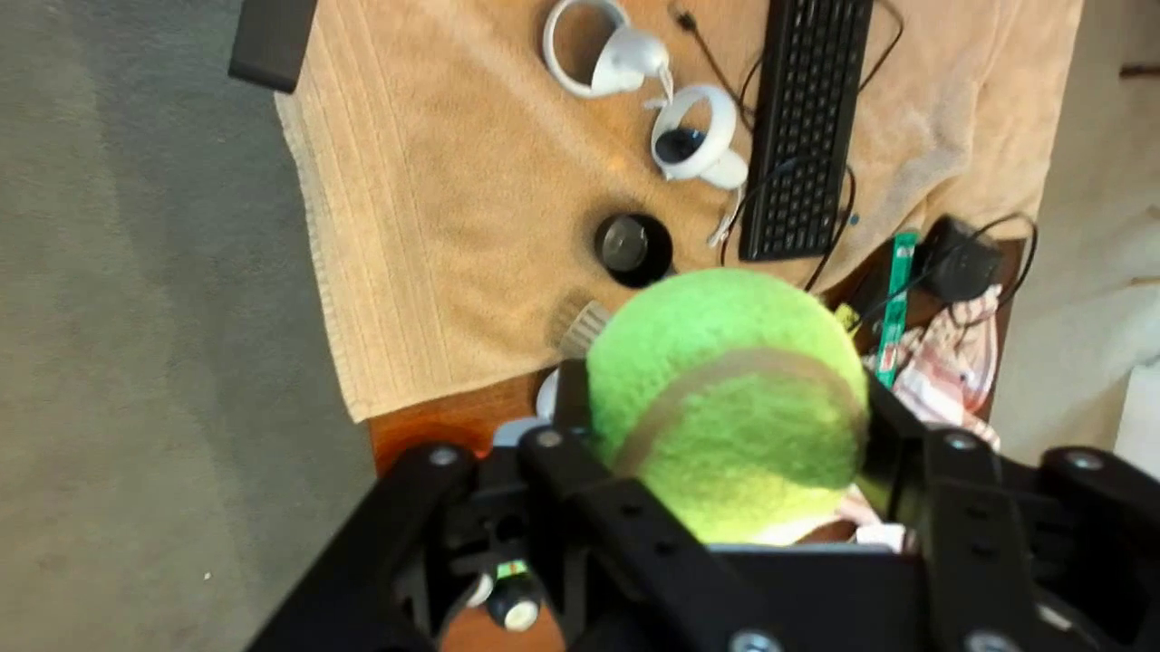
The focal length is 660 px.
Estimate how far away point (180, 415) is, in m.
1.401
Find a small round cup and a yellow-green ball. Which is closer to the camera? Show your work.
Small round cup: at (654, 254), depth ~ 75.0 cm
Yellow-green ball: at (726, 407), depth ~ 13.0 cm
Comparison: 13.0 < 75.0
Closer: yellow-green ball
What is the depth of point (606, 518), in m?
0.092
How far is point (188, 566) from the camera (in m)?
1.516
